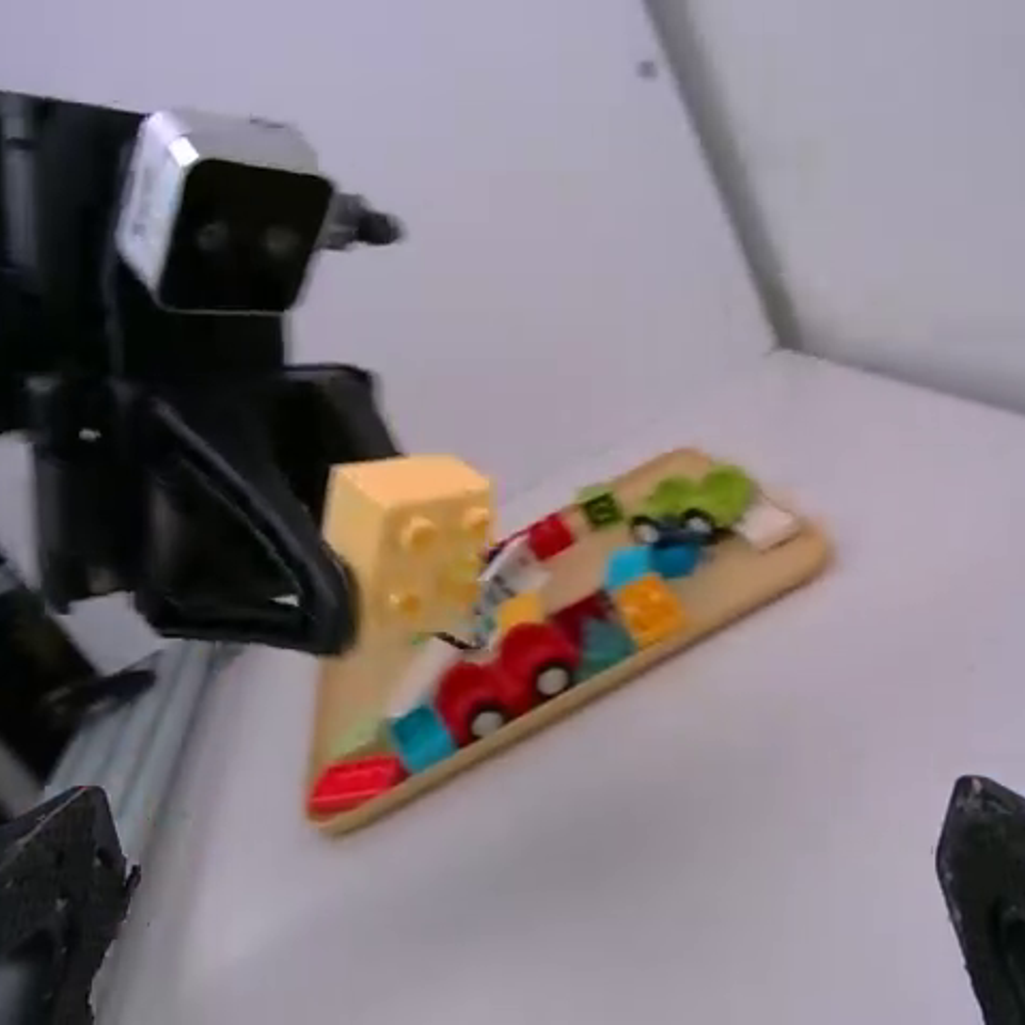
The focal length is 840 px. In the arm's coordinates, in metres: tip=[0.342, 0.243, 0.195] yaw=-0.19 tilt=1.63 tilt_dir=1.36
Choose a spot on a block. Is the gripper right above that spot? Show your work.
Block: pixel (408, 541)
Where the gripper would land: below the image
Error right in the image: about -0.027 m
Error up in the image: about 0.091 m
Image right, in the arm's axes = (cos(yaw), sin(yaw)) = (cos(-0.19), sin(-0.19)) = (0.982, -0.189)
Image up, in the arm's axes = (-sin(yaw), cos(yaw)) = (0.189, 0.982)
Move = error right * image right + error up * image up = -0.027 * (0.982, -0.189) + 0.091 * (0.189, 0.982) = (-0.009, 0.094) m
Target = tip + move = (0.342, 0.243) + (-0.009, 0.094) = (0.333, 0.337) m
Length of the move = sqrt((-0.009)^2 + 0.094^2) = 0.094 m
Lined up (within 0.02 m)? 0.094 >= 0.02, so no
